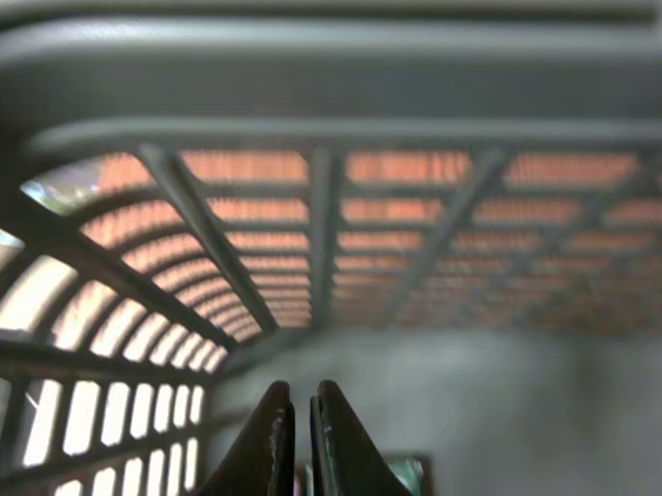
Point column 426, row 403 is at a depth of 287 millimetres.
Point column 604, row 389 sits 295 millimetres from the camera.
In camera coordinates, point column 328, row 367 has a depth of 290 millimetres.
Point column 415, row 419 sits 283 millimetres from the camera.
The estimated distance from point column 415, row 419 to point column 484, row 438 is 43 millimetres.
